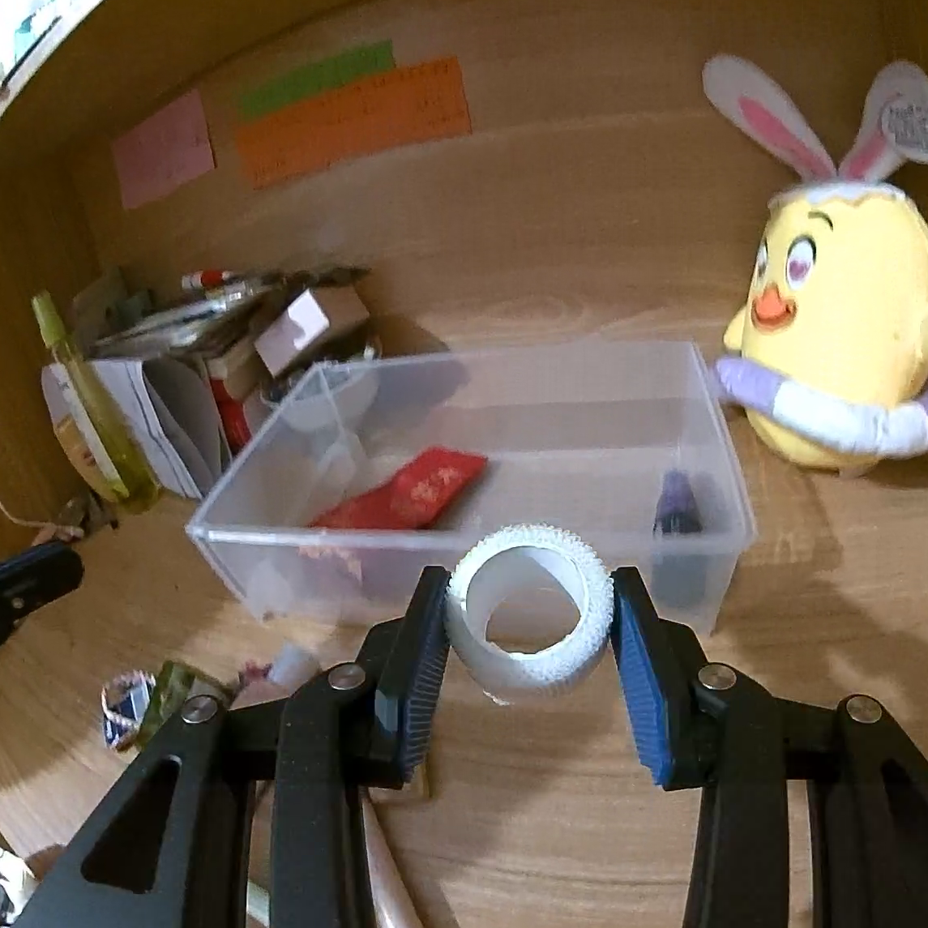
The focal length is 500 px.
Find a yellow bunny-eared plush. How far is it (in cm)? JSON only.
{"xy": [857, 322], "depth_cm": 20.6}
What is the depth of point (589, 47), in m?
0.255
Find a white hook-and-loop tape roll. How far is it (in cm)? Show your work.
Location: (510, 556)
Edges: (462, 659), (600, 560)
Apparent span = √((600 - 462)² + (659 - 560)²) = 170 px
Real span ≈ 3.8 cm
Depth = focal length × real span / apparent span = 500 × 3.8 / 170 = 11.2 cm
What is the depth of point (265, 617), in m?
0.259
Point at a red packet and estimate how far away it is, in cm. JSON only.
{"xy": [424, 486], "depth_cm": 31.6}
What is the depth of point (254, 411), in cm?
37.5
